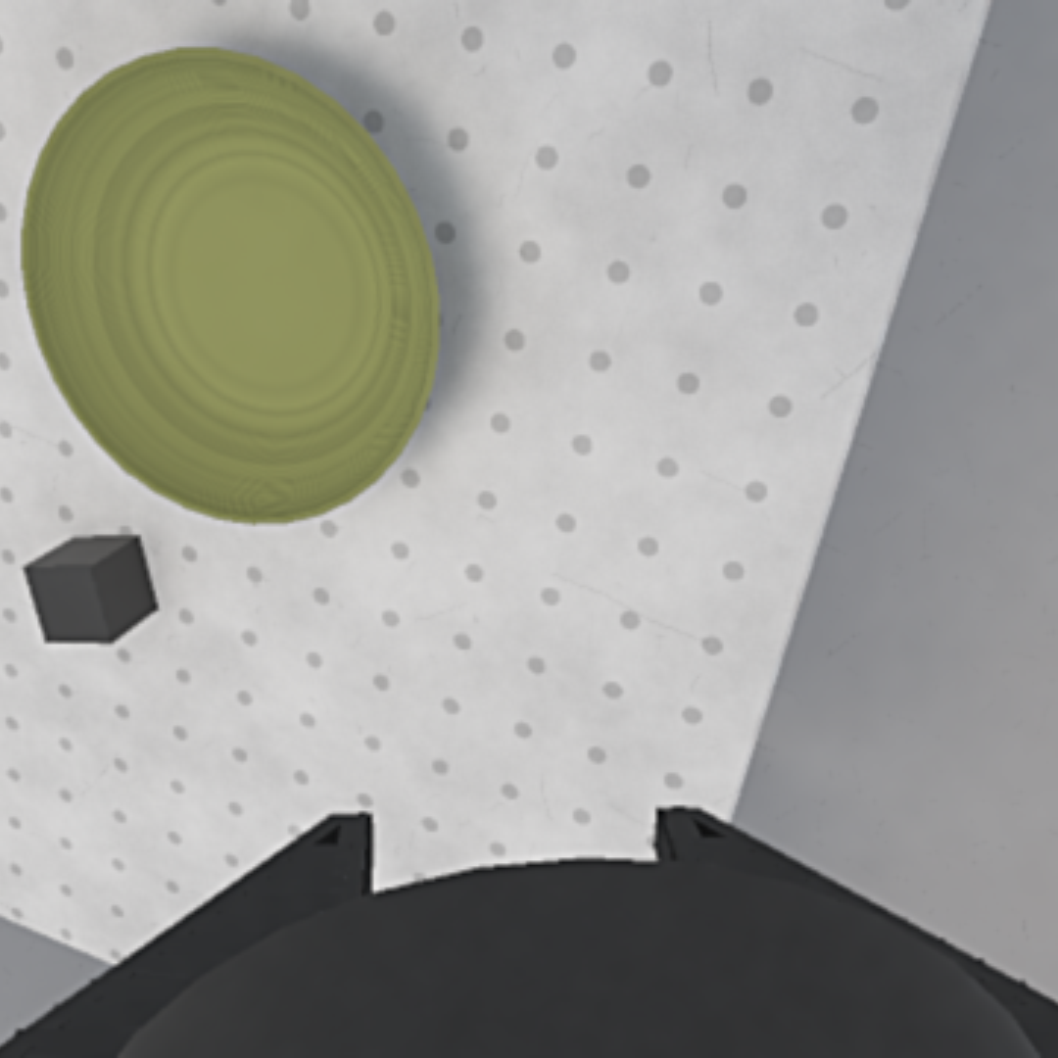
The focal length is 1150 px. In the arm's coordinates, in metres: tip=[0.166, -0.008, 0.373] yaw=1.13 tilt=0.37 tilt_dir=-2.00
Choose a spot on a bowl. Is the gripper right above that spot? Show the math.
Bowl: at (230, 286)
Spot straight below the gripper: (768, 328)
Error right in the picture ≈ -0.213 m
Error up in the picture ≈ 0.001 m
Picture right, in the arm's axes = (cos(yaw), sin(yaw)) = (cos(1.13), sin(1.13)) = (0.427, 0.904)
Picture up, in the arm's axes = (-sin(yaw), cos(yaw)) = (-0.904, 0.427)
Move = error right × picture right + error up × picture up = -0.213 × (0.427, 0.904) + 0.001 × (-0.904, 0.427) = (-0.092, -0.192) m
New position = tip + move = (0.166, -0.008) + (-0.092, -0.192) = (0.074, -0.200) m
Distance to move = √((-0.092)² + (-0.192)²) = 0.213 m
Lined up (within 0.02 m)? 0.213 ≥ 0.02, so no
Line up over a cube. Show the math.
Cube: at (92, 589)
Spot straight below the gripper: (768, 328)
Error right in the picture ≈ -0.274 m
Error up in the picture ≈ -0.129 m
Picture right, in the arm's axes = (cos(yaw), sin(yaw)) = (cos(1.13), sin(1.13)) = (0.427, 0.904)
Picture up, in the arm's axes = (-sin(yaw), cos(yaw)) = (-0.904, 0.427)
Move = error right × picture right + error up × picture up = -0.274 × (0.427, 0.904) + (-0.129) × (-0.904, 0.427) = (0.000, -0.303) m
New position = tip + move = (0.166, -0.008) + (0.000, -0.303) = (0.166, -0.311) m
Distance to move = √(0.000² + (-0.303)²) = 0.303 m
Lined up to begin with (within 0.02 m)? 0.303 ≥ 0.02, so no
